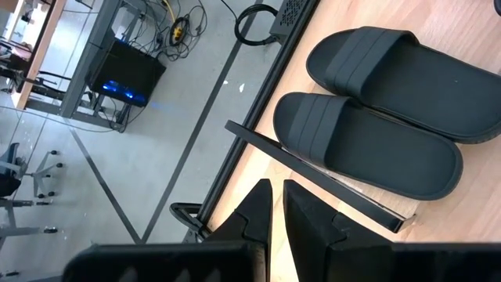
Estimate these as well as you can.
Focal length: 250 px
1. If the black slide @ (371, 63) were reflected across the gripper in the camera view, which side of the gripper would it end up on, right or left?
Left.
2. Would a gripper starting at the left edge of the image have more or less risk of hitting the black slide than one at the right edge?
Less.
